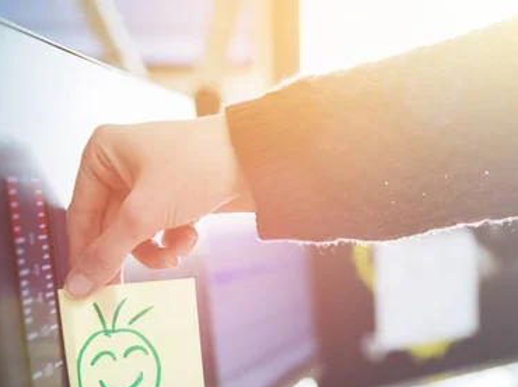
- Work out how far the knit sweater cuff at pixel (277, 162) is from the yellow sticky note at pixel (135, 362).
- 5.0 in.
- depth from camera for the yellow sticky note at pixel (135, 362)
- 16.4 in.
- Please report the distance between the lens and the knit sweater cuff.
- 17.6 in.
